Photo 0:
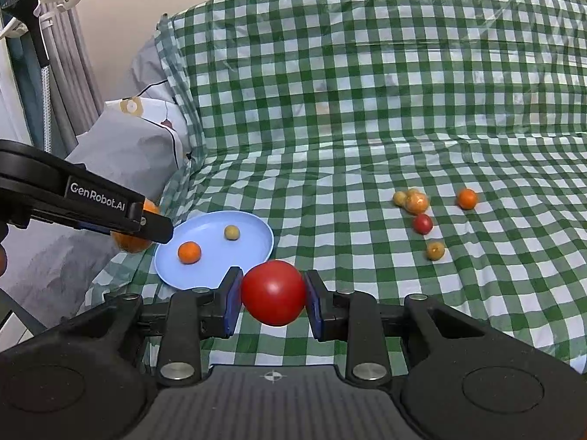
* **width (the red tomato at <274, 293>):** 0.025 metres
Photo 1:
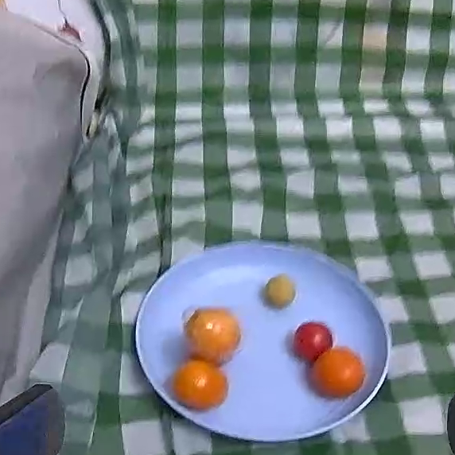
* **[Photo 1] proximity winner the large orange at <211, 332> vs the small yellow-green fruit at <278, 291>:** the large orange
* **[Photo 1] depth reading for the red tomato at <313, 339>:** 0.441 metres
